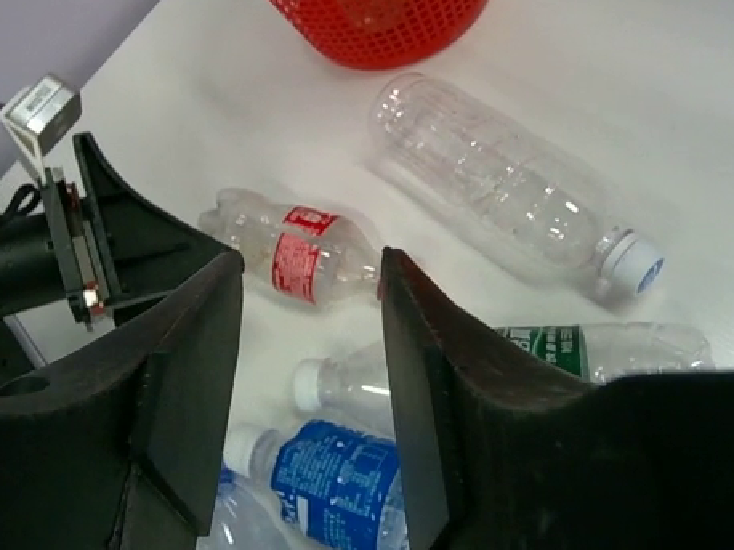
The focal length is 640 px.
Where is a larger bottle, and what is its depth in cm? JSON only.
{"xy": [542, 206], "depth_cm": 37.9}
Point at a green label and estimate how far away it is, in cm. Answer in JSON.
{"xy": [560, 345], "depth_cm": 32.2}
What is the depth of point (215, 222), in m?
0.469
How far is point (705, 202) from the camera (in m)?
0.383
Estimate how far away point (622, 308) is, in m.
0.373
